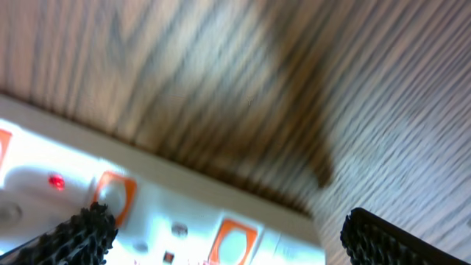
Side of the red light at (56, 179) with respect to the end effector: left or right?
left
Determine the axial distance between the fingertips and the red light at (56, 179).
approx. 0.6 cm
